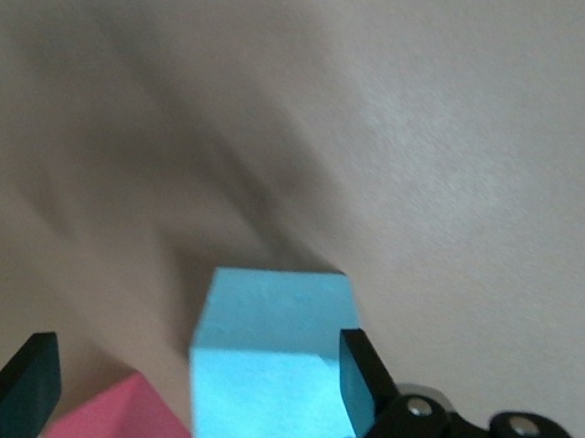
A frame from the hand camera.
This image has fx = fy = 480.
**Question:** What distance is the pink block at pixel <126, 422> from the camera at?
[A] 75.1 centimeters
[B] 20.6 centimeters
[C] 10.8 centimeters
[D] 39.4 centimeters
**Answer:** B

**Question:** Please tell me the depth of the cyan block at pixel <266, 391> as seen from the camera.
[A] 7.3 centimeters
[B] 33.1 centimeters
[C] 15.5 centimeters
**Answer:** C

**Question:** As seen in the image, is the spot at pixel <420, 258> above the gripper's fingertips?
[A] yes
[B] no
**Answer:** A

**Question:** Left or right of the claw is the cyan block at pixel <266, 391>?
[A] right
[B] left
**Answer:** A

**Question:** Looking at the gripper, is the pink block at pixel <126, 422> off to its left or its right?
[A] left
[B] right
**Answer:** A

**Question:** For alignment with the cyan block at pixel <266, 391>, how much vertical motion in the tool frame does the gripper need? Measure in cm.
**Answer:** down: 1.4 centimeters

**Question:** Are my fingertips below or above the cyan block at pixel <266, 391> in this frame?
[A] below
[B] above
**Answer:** B

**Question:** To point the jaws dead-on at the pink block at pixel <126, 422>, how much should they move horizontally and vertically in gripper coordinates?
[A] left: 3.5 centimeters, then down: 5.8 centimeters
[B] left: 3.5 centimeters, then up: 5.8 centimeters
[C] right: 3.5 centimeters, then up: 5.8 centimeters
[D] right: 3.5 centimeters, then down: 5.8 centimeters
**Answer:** A

